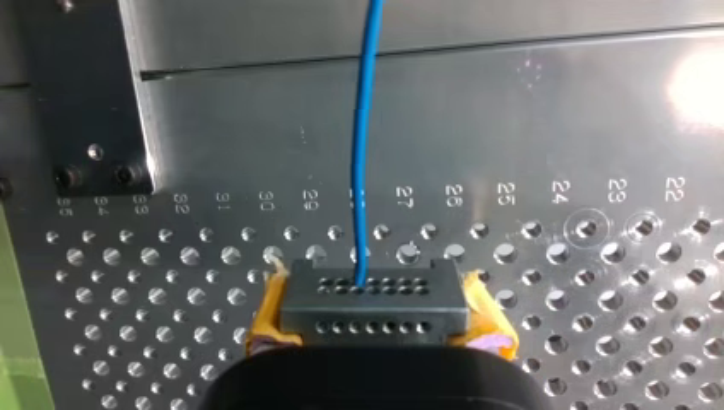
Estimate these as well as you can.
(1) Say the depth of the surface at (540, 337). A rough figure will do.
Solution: ~22 centimeters
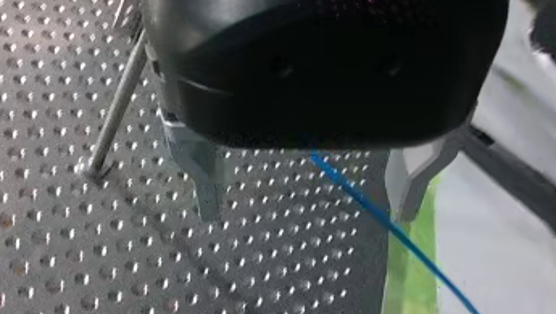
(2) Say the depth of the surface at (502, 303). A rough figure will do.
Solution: ~44 centimeters
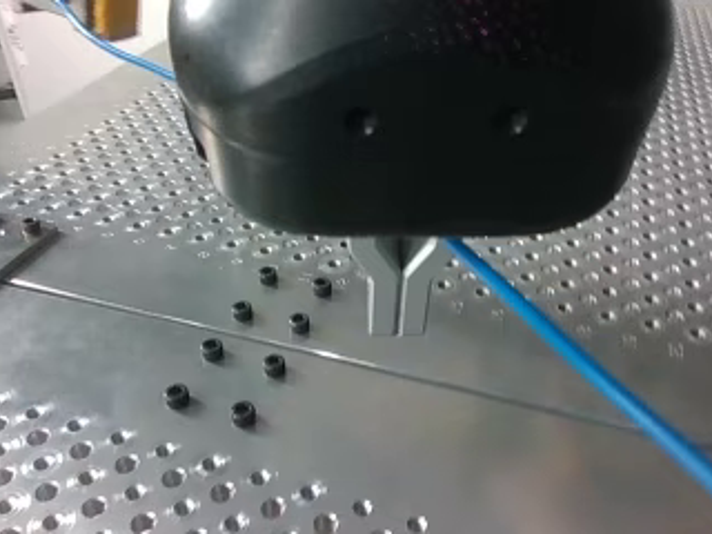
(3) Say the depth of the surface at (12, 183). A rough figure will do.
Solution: ~43 centimeters
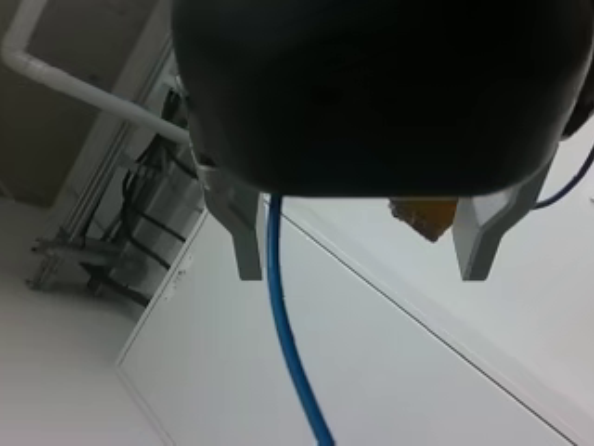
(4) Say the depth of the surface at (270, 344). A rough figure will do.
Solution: ~136 centimeters
